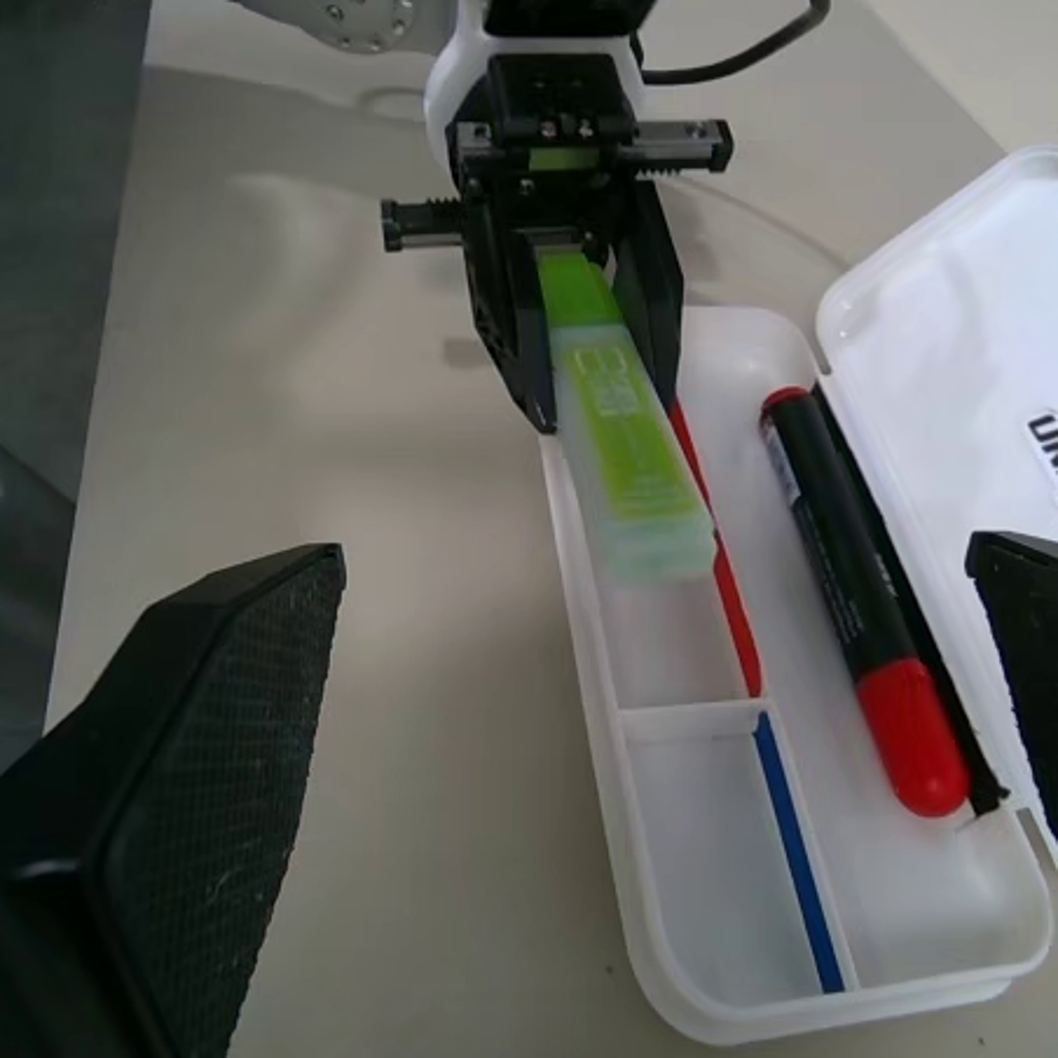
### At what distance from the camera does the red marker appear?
Around 23.8 cm.

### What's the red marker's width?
About 1.8 cm.

